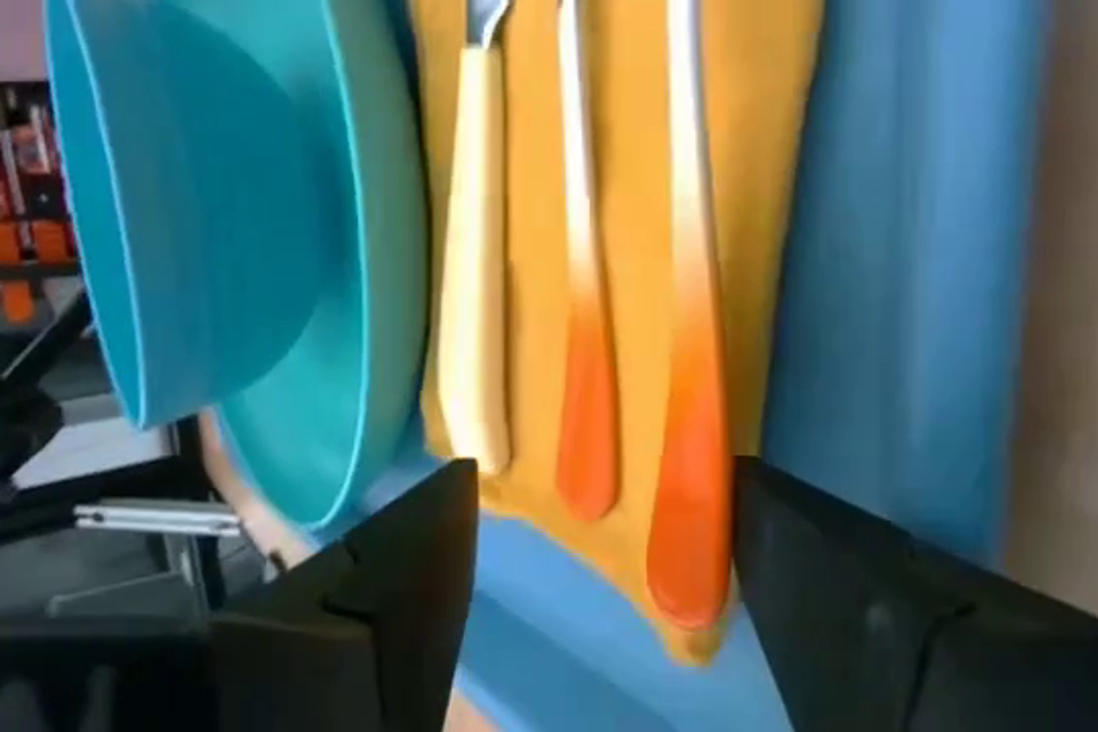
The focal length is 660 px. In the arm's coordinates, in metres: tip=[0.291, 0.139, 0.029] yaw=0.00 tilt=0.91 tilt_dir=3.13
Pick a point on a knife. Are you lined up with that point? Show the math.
Knife: at (472, 318)
Spot straight below the gripper: (675, 450)
Error right in the picture: about -0.071 m
Error up in the picture: about 0.009 m
Picture right, in the arm's axes = (cos(yaw), sin(yaw)) = (cos(0.00), sin(0.00)) = (1.000, 0.000)
Picture up, in the arm's axes = (-sin(yaw), cos(yaw)) = (0.000, 1.000)
Move = error right * picture right + error up * picture up = -0.071 * (1.000, 0.000) + 0.009 * (0.000, 1.000) = (-0.071, 0.009) m
Goal = tip + move = (0.291, 0.139) + (-0.071, 0.009) = (0.220, 0.148) m
Length of the move = sqrt((-0.071)^2 + 0.009^2) = 0.072 m
Lined up (within 0.02 m)? 0.072 >= 0.02, so no
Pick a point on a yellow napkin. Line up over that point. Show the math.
Yellow napkin: at (761, 31)
Spot straight below the gripper: (675, 450)
Error right in the picture: about 0.000 m
Error up in the picture: about 0.070 m
Picture right, in the arm's axes = (cos(yaw), sin(yaw)) = (cos(0.00), sin(0.00)) = (1.000, 0.000)
Picture up, in the arm's axes = (-sin(yaw), cos(yaw)) = (0.000, 1.000)
Move = error right * picture right + error up * picture up = 0.000 * (1.000, 0.000) + 0.070 * (0.000, 1.000) = (0.000, 0.070) m
Goal = tip + move = (0.291, 0.139) + (0.000, 0.070) = (0.291, 0.209) m
Length of the move = sqrt(0.000^2 + 0.070^2) = 0.070 m
Lined up before moving (within 0.02 m)? 0.070 >= 0.02, so no
